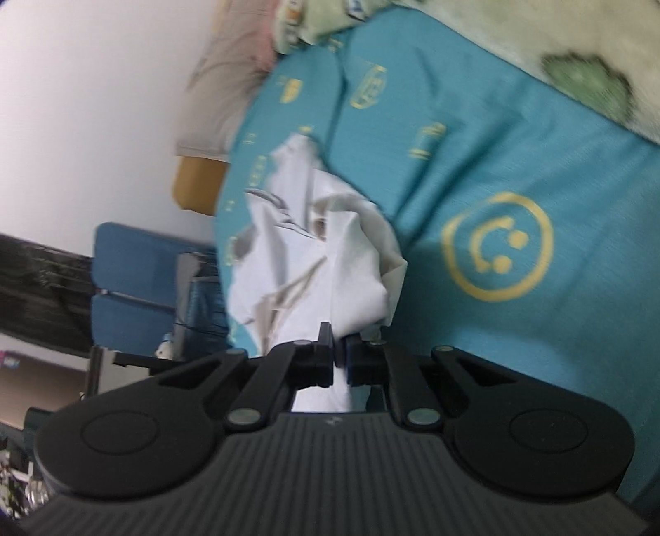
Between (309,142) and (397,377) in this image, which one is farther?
(309,142)

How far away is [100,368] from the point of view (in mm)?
647

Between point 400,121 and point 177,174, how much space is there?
1.07 m

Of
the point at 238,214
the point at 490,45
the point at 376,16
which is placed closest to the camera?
the point at 490,45

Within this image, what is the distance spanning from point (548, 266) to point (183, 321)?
1.18 m

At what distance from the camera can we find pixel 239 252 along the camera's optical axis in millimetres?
510

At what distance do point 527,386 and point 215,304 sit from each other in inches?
44.59

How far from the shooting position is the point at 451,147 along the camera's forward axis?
0.732 feet

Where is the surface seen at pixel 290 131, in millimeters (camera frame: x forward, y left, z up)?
(548, 86, 237)

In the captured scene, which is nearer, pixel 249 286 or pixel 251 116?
pixel 249 286

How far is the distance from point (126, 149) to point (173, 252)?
522 millimetres

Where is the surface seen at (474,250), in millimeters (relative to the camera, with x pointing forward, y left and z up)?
(186, -90, 4)

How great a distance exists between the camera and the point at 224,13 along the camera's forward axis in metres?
0.78

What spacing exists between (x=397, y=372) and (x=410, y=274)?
15.5cm

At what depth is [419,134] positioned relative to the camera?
272mm

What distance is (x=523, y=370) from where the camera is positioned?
140mm

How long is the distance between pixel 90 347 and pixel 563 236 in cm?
224.9

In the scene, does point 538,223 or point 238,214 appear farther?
point 238,214

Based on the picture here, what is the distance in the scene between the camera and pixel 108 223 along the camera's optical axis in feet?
3.64

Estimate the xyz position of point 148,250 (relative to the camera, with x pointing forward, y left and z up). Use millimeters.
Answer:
(1223, 859, 29)

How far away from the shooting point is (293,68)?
0.67 m

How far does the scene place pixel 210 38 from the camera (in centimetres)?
83.0

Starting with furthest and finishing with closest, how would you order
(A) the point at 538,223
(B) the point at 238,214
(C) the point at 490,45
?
(B) the point at 238,214, (C) the point at 490,45, (A) the point at 538,223
